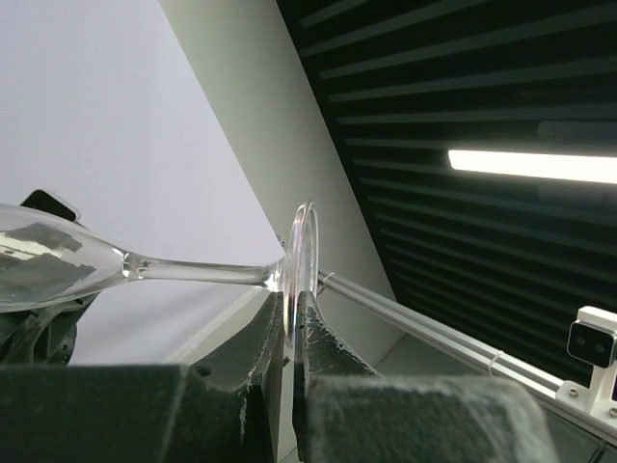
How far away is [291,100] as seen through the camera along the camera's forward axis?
2241mm

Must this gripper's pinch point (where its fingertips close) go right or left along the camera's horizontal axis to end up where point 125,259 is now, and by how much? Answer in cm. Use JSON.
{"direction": "left", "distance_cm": 7.9}

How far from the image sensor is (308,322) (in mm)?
104

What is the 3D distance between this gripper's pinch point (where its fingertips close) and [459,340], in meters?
0.49

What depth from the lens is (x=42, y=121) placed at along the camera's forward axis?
0.61 m

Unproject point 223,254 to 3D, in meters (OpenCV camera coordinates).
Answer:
(-0.210, 0.045, 0.874)

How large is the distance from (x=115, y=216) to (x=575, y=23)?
141.9cm

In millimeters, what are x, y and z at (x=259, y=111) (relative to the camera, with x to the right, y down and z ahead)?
(-304, -699, 2123)

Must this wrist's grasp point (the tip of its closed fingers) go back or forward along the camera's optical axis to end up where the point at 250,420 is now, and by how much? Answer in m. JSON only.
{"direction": "back", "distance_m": 0.096}

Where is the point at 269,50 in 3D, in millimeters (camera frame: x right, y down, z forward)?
(-247, -1034, 2094)

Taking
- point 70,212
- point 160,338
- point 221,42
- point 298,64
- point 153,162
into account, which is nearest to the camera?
point 70,212

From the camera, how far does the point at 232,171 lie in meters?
0.84

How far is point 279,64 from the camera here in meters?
2.15

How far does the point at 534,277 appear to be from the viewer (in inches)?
74.43

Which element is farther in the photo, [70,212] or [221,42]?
[221,42]

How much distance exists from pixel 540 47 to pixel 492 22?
0.19 meters

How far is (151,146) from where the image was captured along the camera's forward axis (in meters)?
0.73

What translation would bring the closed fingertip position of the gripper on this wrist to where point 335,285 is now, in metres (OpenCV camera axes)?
(0.057, 0.086, 0.666)

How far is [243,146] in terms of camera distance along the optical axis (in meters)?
2.10

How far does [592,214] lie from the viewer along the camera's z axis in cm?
148.8

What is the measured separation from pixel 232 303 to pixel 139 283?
23.1cm

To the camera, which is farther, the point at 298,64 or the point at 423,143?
the point at 298,64

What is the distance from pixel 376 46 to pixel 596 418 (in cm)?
179.9

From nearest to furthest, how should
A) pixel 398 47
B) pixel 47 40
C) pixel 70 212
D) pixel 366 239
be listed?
pixel 70 212 < pixel 47 40 < pixel 398 47 < pixel 366 239

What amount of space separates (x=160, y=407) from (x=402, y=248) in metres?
2.78

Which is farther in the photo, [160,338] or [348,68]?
[348,68]

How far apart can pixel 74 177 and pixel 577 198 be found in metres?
1.71
